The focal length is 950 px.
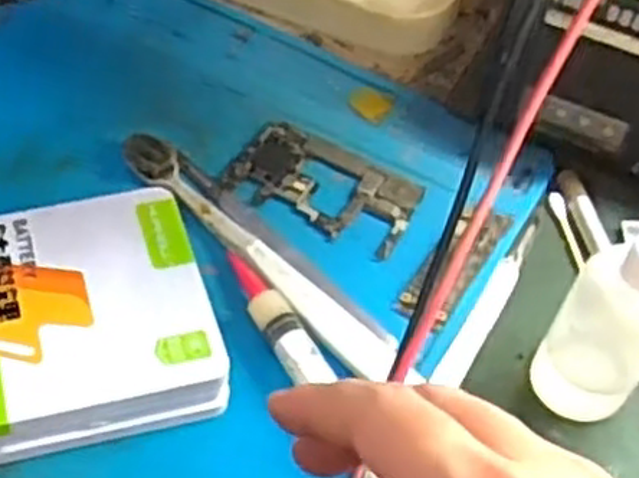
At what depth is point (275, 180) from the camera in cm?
39.5

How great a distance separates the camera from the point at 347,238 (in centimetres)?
38.2

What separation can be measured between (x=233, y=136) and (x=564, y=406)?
6.97 inches

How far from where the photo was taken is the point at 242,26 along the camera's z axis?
453 mm

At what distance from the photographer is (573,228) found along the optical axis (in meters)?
0.397

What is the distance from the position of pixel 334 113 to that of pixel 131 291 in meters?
0.136

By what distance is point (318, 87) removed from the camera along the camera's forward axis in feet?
1.409

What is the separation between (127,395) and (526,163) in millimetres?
201

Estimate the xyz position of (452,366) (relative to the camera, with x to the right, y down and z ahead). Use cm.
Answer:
(4.8, 4.7, 34.9)

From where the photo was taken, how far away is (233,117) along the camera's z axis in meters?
0.419

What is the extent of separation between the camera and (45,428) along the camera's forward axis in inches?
11.79

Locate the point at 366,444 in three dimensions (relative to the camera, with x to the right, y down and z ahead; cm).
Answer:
(1.1, 4.9, 22.3)

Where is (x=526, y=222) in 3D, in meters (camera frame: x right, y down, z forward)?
(0.083, -0.006, 0.396)

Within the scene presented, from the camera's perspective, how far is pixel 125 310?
12.89 inches

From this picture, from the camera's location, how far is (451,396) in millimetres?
242
